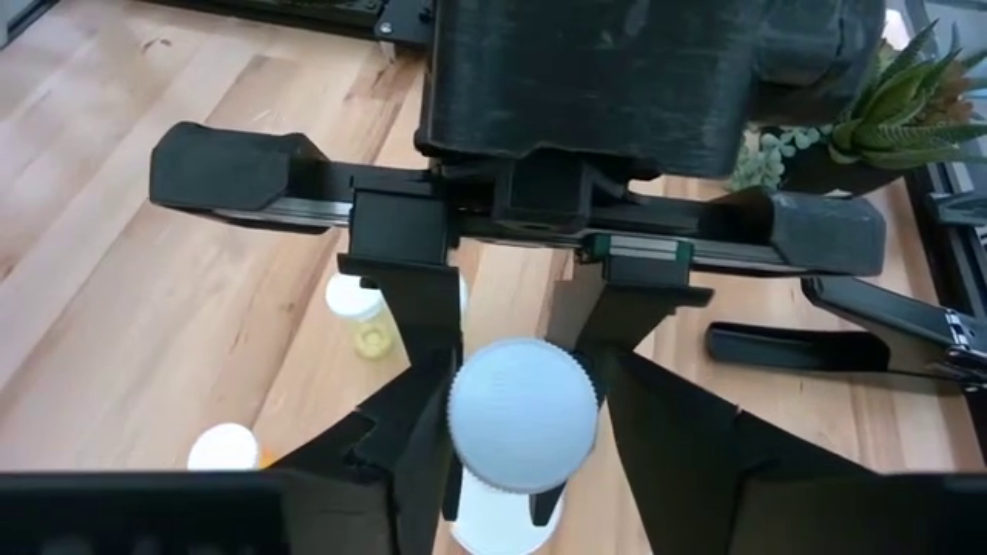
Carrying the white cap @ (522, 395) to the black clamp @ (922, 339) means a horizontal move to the right in the frame.
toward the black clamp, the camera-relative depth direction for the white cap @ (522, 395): farther
